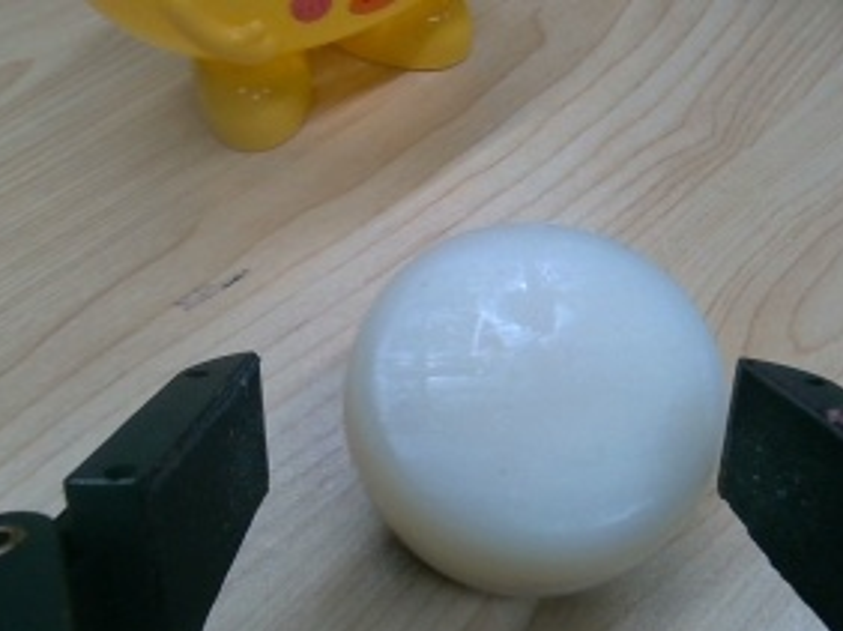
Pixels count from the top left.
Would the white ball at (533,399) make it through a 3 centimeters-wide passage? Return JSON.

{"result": false}

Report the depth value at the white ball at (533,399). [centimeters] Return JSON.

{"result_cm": 10.1}

